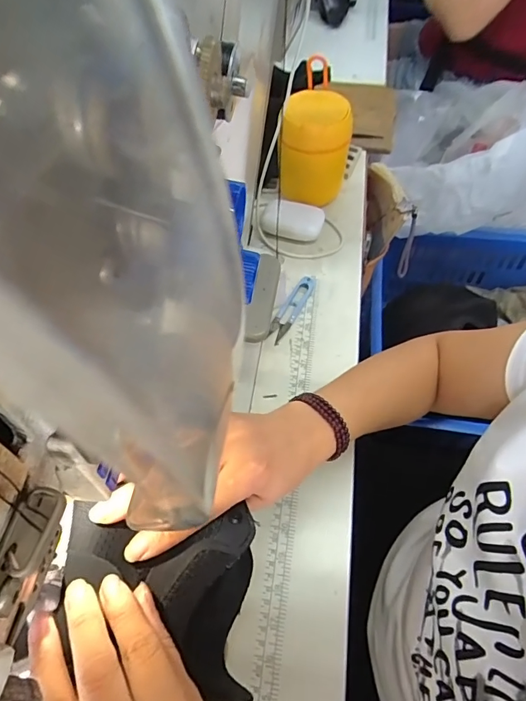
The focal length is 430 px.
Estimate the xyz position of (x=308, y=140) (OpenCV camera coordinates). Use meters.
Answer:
(0.055, -0.255, 0.526)

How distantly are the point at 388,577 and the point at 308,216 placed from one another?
442mm

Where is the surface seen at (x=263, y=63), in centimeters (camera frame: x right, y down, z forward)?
(0.1, -33.2, 50.2)

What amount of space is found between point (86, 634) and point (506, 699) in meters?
0.216

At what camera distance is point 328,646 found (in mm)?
355

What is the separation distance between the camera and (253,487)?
23.8 cm

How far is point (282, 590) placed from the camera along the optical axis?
1.222ft

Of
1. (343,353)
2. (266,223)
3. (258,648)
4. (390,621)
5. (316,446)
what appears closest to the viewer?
(316,446)

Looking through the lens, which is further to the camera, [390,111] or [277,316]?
[390,111]

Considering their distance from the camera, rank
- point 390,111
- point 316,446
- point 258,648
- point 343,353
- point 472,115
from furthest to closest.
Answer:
point 472,115
point 390,111
point 343,353
point 258,648
point 316,446

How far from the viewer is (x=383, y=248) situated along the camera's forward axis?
63.8cm

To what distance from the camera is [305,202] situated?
604 millimetres

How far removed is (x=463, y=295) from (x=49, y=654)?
2.351 ft

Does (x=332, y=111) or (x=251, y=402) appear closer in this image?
(x=251, y=402)

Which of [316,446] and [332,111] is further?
[332,111]

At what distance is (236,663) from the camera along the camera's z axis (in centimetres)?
34.7

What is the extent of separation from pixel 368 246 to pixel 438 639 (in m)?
0.500

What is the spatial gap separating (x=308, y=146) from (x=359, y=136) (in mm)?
197

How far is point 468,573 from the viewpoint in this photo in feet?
0.980

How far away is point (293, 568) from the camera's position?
38.2 centimetres

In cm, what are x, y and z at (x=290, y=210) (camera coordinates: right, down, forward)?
(3.7, -18.8, 58.3)

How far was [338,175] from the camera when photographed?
22.66 inches

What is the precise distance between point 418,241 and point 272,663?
0.774m
